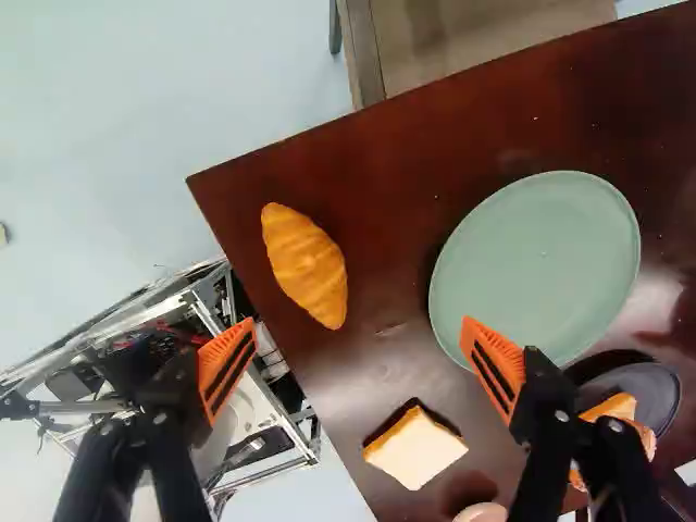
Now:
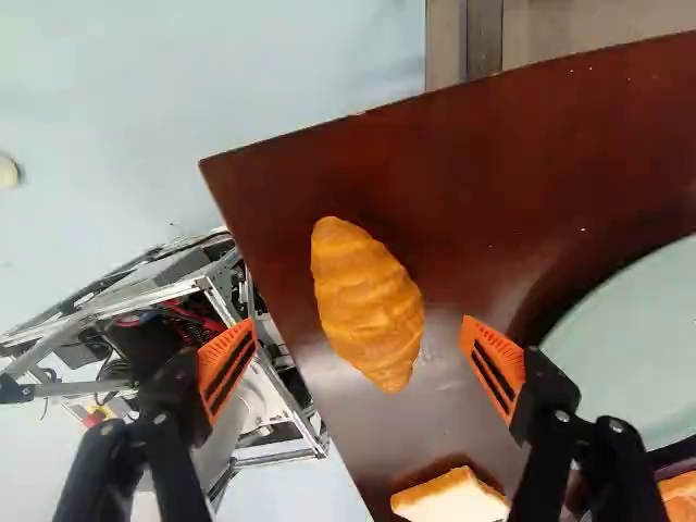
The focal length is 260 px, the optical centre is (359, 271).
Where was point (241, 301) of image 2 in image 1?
[225, 314]
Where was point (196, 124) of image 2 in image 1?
[175, 174]
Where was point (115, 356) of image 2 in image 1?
[106, 388]
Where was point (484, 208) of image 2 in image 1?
[370, 189]
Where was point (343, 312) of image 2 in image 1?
[284, 259]
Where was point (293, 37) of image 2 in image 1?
[254, 97]
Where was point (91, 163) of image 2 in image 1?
[77, 217]
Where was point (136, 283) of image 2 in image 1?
[127, 309]
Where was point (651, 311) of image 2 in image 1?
[505, 247]
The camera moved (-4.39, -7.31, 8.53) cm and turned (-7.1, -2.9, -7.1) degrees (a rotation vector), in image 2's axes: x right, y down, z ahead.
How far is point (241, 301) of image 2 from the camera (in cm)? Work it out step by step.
Same point in image 1: (225, 314)
Lens distortion: small
Without the rotation = (225, 314) rotated by (7.1, 2.9, 7.1) degrees = (240, 265)
Shift in y = 265 - 301 = -36 px
Pixels from centre = 265 - 271 = -6 px
Depth = (focal length · move down - pixels from centre · move ahead) / shift = (260 · (-7.31) - (-6) · 8.53) / (-36) = (-1900.6 - (-51.18)) / (-36) = -1849.42 / (-36) = 51.4 cm
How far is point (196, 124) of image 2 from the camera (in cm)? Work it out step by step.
Same point in image 1: (175, 174)
Lens distortion: small
Without the rotation = (175, 174) rotated by (7.1, 2.9, 7.1) degrees = (199, 117)
Shift in y = 117 - 124 = -7 px, too small to triangulate
Depth by eye ≈ 82.9 cm
